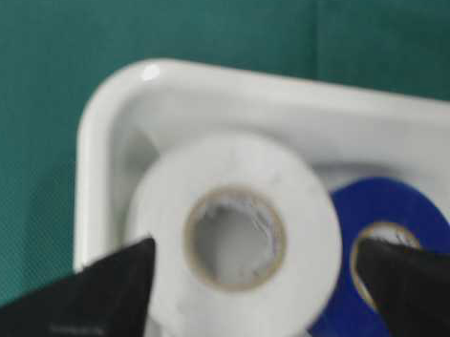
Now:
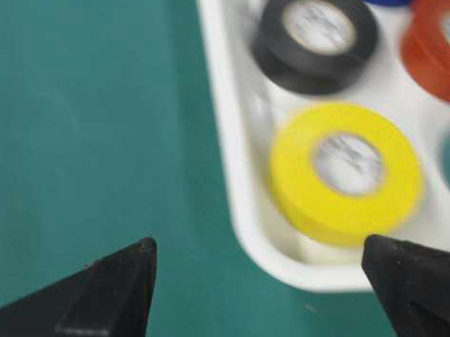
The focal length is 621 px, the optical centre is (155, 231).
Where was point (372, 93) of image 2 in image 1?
out of view
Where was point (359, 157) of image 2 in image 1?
out of view
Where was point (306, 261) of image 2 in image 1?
out of view
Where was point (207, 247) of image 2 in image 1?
out of view
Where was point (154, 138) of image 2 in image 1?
out of view
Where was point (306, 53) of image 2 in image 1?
out of view
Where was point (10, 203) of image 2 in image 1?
out of view
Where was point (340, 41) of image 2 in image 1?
out of view
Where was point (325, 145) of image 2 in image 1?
out of view
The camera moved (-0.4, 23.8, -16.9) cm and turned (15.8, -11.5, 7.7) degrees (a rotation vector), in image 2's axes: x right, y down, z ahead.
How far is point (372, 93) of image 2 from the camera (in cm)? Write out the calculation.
In image 1: out of view, so can't triangulate
Estimated depth ≈ 35.6 cm
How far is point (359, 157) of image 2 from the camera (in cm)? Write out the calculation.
In image 1: out of view, so can't triangulate
Estimated depth ≈ 32.5 cm
